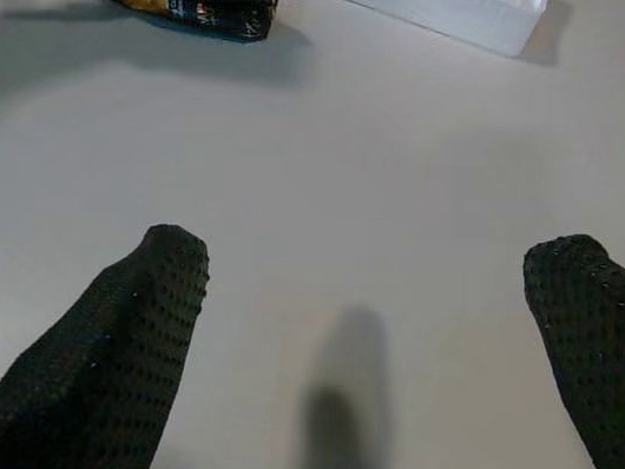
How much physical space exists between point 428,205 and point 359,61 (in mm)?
108

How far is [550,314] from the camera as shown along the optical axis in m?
0.089

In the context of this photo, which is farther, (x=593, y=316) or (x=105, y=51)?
(x=105, y=51)

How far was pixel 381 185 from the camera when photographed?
0.654 feet

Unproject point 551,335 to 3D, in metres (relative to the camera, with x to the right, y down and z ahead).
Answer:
(0.045, 0.019, 0.089)

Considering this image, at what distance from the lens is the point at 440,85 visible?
0.255 meters

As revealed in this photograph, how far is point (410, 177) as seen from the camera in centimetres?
20.5

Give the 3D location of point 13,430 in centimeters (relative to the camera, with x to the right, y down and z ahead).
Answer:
(-3.3, 2.2, 5.5)

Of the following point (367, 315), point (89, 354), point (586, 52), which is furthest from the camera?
point (586, 52)

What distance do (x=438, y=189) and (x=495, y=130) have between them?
0.199ft

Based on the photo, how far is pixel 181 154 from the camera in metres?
0.199

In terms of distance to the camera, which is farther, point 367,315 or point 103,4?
point 103,4

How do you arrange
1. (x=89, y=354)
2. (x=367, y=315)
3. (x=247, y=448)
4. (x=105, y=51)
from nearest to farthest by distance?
(x=89, y=354)
(x=247, y=448)
(x=367, y=315)
(x=105, y=51)

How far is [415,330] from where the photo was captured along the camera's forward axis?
15.8 centimetres

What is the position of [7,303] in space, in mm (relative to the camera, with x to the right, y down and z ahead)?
(-93, 21, 151)

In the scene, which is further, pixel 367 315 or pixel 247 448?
pixel 367 315

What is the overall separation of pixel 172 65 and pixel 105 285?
192mm

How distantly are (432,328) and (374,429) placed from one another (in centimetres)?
3.9

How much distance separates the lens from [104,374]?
64mm

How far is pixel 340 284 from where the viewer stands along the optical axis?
167 mm

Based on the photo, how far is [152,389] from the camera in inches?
2.98

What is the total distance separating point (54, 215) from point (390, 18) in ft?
0.756

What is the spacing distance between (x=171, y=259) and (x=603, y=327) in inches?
2.82
